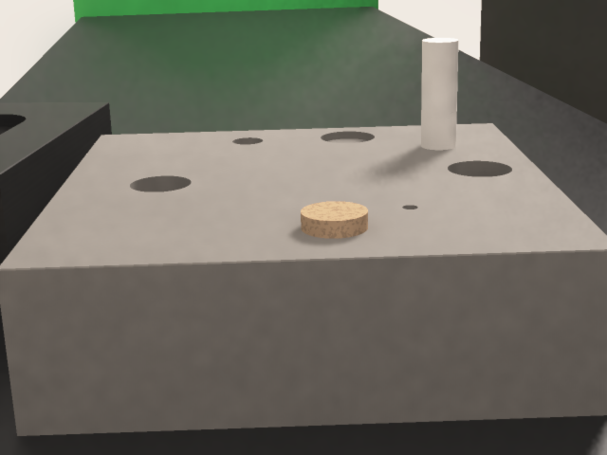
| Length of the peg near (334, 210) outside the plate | 0.007 meters |
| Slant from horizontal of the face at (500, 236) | 0° |
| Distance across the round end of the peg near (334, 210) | 0.025 meters |
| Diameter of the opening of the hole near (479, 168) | 0.029 meters |
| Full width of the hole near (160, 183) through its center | 0.027 meters |
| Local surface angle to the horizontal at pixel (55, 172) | 90° |
